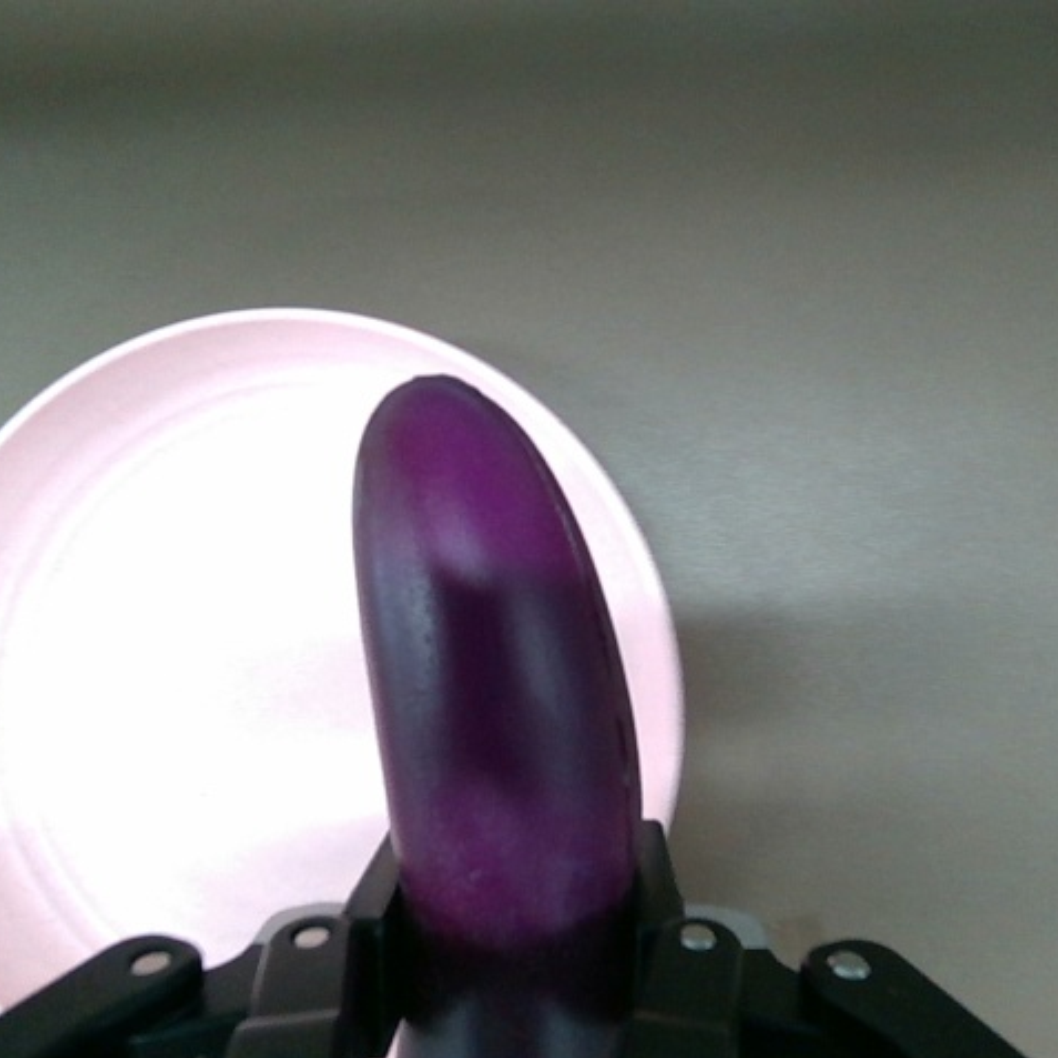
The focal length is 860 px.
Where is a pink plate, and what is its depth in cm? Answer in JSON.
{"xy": [125, 737], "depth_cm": 23.0}
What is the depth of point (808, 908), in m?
0.221
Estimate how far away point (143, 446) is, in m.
0.231
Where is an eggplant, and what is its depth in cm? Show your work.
Location: (506, 730)
Endpoints: (377, 732), (631, 708)
Size in pixels = sqrt((631 - 377)^2 + (732 - 708)^2) = 255 px
Physical size: about 3.8 cm
Depth = focal length * physical size / size in pixels = 860 * 3.8 / 255 = 12.8 cm
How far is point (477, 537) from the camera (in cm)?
12.0
